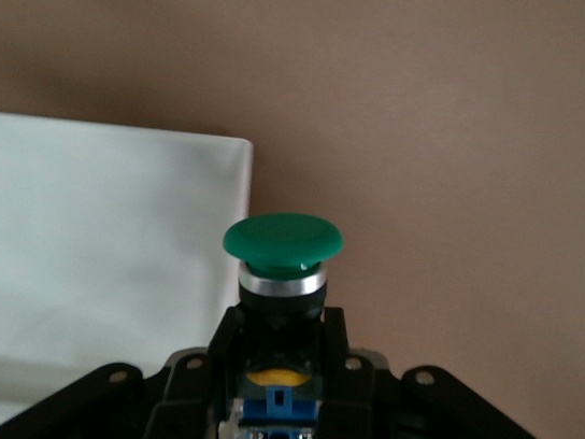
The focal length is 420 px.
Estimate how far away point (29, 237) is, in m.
0.330
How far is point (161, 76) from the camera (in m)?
0.378
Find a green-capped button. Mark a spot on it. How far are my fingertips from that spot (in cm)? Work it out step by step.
Where the fingertips would meet: at (287, 334), depth ~ 16.4 cm
Green-capped button: at (284, 245), depth ~ 13.5 cm
Ahead = object depth - fingertip depth = 13.5 - 16.4 = -2.9 cm
Right of the fingertips ~ 0.1 cm
Down from the fingertips ~ -3.9 cm
Straight-line distance = sqrt(ahead**2 + right**2 + down**2) = sqrt((-2.9)**2 + 0.1**2 + (-3.9)**2) = 4.9 cm
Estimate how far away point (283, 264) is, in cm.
13.1
